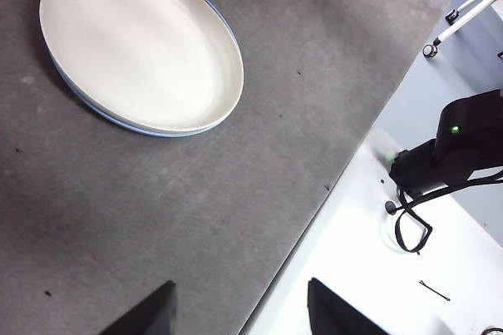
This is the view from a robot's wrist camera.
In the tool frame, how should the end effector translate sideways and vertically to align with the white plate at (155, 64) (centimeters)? 9.5 cm to the left and 6.5 cm up.
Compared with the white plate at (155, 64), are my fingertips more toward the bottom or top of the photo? Bottom.
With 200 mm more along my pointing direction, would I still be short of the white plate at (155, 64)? Yep.
